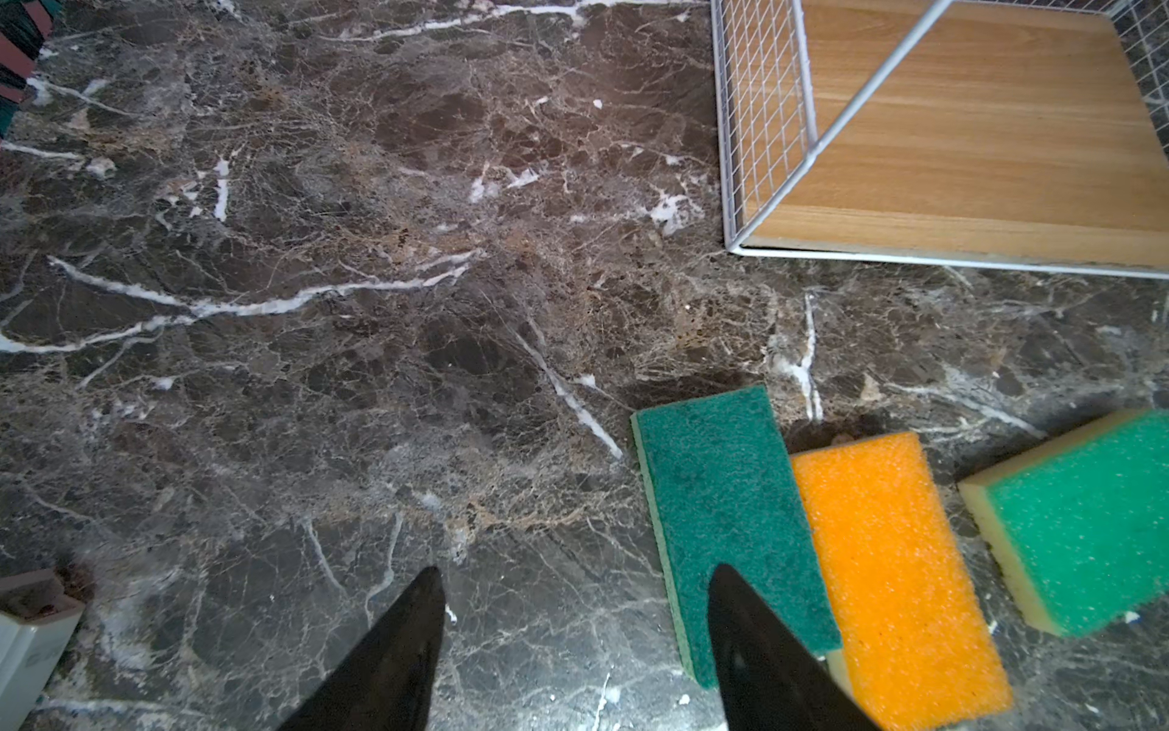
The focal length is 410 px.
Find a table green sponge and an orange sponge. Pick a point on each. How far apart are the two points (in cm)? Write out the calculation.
Table green sponge: at (716, 468), depth ≈ 20.0 cm
Orange sponge: at (923, 671), depth ≈ 18.5 cm
Difference across the image ≈ 12.0 cm
Depth difference = 20.0 - 18.5 = 1.5 cm
Distance = sqrt(difference across the image^2 + depth difference^2) = sqrt(12.0^2 + 1.5^2) = 12.1 cm
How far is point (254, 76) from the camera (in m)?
0.264
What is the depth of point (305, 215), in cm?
24.3
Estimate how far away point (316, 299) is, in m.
0.231
